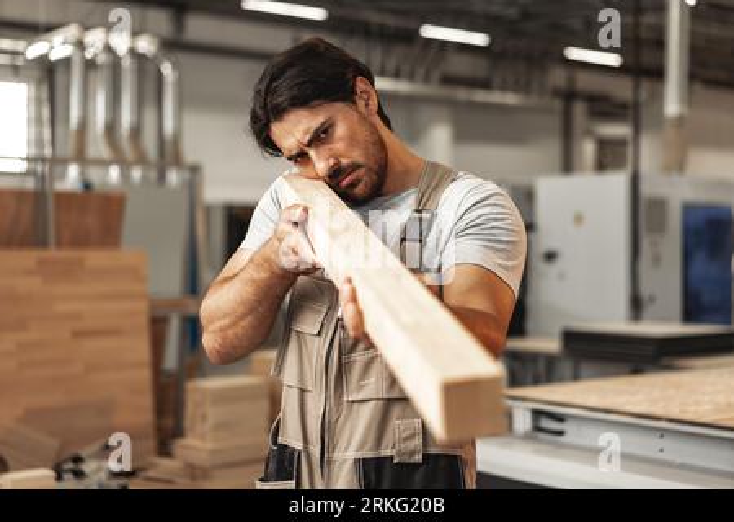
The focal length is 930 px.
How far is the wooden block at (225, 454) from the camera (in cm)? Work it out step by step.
Endpoints: (172, 451), (265, 454)
True size ≈ 32.3 cm
Apparent size = √((265 − 172)² + (454 − 451)²) = 93 px
Depth = focal length × true size / apparent size = 930 × 32.3 / 93 = 323.0 cm
